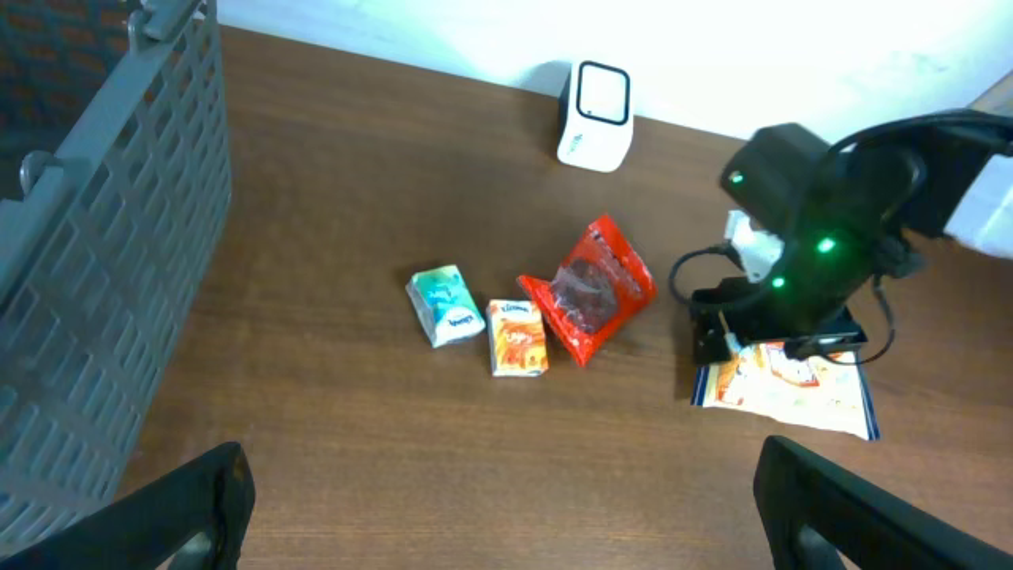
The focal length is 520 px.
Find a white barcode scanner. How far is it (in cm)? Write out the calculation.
Location: (595, 97)
Endpoints: (594, 169), (597, 63)
Size in pixels = √((597 - 594)² + (169 - 63)²) = 106 px
Physical size ≈ 13.5 cm
Distance = focal length · physical size / size in pixels = 520 · 13.5 / 106 = 66.2 cm
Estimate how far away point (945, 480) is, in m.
0.586
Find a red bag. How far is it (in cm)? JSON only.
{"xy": [599, 292], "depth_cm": 55.4}
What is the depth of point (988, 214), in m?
0.277
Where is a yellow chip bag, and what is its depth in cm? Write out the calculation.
Location: (515, 315)
Endpoints: (514, 301), (520, 375)
Size in pixels = √((520 - 514)² + (375 - 301)²) = 74 px
Physical size ≈ 7.4 cm
Distance = focal length · physical size / size in pixels = 520 · 7.4 / 74 = 52.0 cm
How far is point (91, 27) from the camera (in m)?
0.408
